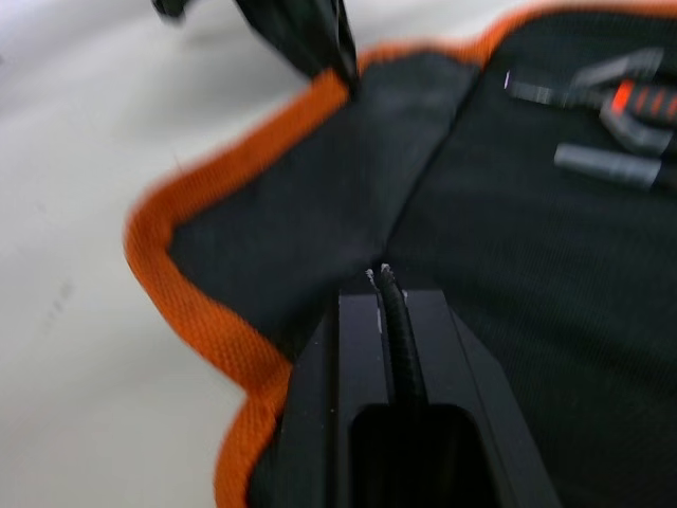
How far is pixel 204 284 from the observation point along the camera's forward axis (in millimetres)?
103

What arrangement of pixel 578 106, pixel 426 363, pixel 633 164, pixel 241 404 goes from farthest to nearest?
pixel 578 106 > pixel 633 164 > pixel 241 404 > pixel 426 363

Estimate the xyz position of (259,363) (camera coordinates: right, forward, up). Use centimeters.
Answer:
(-1.7, 8.8, -2.4)

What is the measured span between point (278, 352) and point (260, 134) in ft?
0.25

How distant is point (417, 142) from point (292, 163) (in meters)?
0.04

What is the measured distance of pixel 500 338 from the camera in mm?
95

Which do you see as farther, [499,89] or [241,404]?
[499,89]

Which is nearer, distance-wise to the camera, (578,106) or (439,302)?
(439,302)

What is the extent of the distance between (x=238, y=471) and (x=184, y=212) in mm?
67

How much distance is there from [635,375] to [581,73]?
10.8 centimetres

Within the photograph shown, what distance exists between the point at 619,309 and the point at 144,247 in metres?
0.11

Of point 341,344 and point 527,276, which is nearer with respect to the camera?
point 341,344

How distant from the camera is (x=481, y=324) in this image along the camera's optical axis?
0.320 ft

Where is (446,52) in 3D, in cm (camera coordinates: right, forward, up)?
(4.4, 17.0, 8.2)

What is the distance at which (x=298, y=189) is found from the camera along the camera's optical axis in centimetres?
12.4

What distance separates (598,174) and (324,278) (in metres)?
0.08

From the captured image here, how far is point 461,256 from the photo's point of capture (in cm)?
11.1

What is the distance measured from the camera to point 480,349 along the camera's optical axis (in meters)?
0.07

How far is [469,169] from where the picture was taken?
0.425ft

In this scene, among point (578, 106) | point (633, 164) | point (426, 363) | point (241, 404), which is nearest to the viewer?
point (426, 363)

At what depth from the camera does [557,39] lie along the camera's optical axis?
15.4 cm

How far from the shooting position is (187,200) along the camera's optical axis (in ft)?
0.38

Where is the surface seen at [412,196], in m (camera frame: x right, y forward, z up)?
(0.022, 0.125, 0.016)
